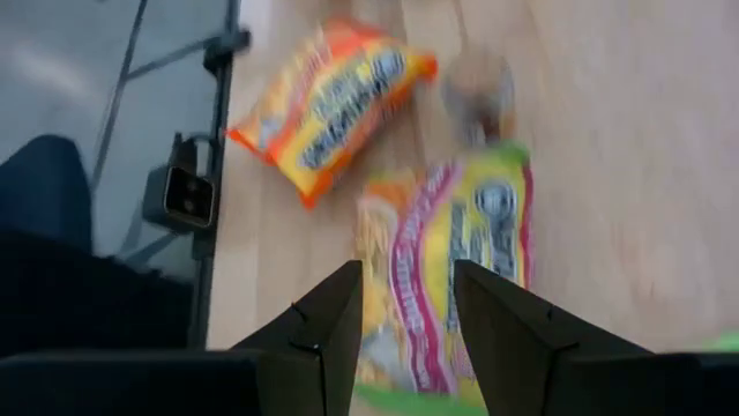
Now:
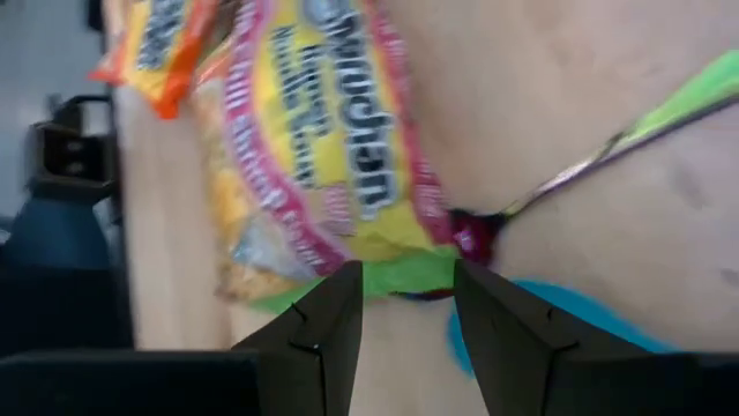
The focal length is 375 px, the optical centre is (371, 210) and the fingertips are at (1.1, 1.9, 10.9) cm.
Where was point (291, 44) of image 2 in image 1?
[464, 220]
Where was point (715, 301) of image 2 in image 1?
out of view
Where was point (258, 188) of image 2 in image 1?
[407, 313]
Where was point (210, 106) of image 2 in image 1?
[375, 223]
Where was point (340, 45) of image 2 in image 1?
[500, 236]
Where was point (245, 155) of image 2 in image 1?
[404, 284]
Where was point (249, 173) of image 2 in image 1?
[405, 301]
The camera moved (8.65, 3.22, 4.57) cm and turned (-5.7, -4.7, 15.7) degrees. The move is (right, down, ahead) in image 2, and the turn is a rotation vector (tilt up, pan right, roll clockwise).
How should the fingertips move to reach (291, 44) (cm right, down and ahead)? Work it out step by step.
Same point in image 1: (464, 220)
Lens distortion: small
Corrected for the turn = (464, 220) rotated by (5.7, 4.7, -15.7) degrees = (492, 152)
Shift in x = 492 - 291 = 201 px
Pixels from centre = 492 - 371 = 121 px
Depth = (focal length * move right - pixels from centre * move ahead) / shift = (375 * 8.65 - 121 * 4.57) / 201 = (3243.75 - 552.97) / 201 = 2690.78 / 201 = 13.4 cm
Right of the camera = (x - centre x) * depth / focal length = (291 - 371) * 13.4 / 375 = -2.9 cm
Down from the camera = (y - centre y) * depth / focal length = (44 - 210) * 13.4 / 375 = -5.9 cm
Offset = (right, down, depth) - fingertips = (-2.9, -5.9, 13.4) - (1.1, 1.9, 10.9) = (-4.0, -7.8, 2.5) cm
Between the fingers? no
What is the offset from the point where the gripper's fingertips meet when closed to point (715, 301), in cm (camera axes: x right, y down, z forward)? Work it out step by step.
Same point in image 1: out of view, so can't triangulate
Depth ≈ 9.9 cm
Right of the camera = (x - centre x) * depth / focal length = (715 - 371) * 9.9 / 375 = 9.1 cm
Down from the camera = (y - centre y) * depth / focal length = (301 - 210) * 9.9 / 375 = 2.4 cm
Offset = (right, down, depth) - fingertips = (9.1, 2.4, 9.9) - (1.1, 1.9, 10.9) = (8.0, 0.5, -1.0) cm
Between the fingers? no
